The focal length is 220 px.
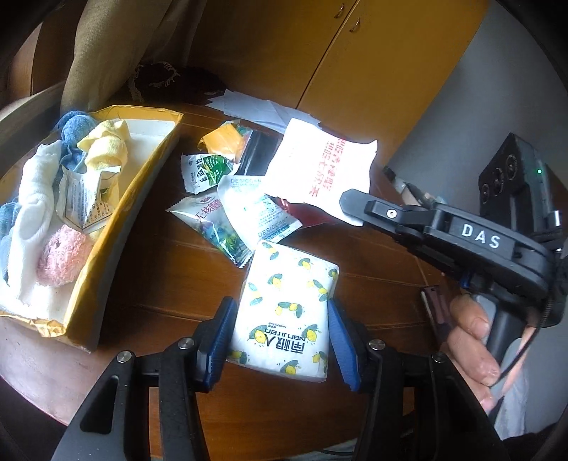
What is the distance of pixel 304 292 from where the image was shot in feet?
0.384

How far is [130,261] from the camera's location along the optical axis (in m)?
0.142

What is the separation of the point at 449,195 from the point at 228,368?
2.340 m

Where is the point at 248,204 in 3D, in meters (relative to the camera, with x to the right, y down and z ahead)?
(-0.028, -0.035, 0.190)

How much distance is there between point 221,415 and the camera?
0.345 feet

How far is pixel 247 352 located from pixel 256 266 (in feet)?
0.153

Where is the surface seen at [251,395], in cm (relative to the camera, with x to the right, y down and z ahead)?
(-1.9, 10.3, 12.2)

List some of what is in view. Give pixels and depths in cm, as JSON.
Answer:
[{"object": "lemon-print tissue pack", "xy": [287, 312], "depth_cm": 10.8}, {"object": "yellow box", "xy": [118, 220], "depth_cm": 10.9}, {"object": "wooden table", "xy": [171, 283], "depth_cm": 14.9}]

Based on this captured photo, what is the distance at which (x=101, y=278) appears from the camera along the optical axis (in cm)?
9.4

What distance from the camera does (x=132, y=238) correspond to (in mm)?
155

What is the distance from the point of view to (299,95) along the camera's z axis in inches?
22.99

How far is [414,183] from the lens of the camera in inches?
60.86

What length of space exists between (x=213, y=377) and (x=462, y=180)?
7.733 ft

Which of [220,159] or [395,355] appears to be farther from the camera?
[220,159]

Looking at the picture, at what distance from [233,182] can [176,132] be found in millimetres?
119

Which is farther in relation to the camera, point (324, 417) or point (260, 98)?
point (260, 98)

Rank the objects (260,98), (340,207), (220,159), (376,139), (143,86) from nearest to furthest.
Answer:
1. (340,207)
2. (220,159)
3. (143,86)
4. (260,98)
5. (376,139)

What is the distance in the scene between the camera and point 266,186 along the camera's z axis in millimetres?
162
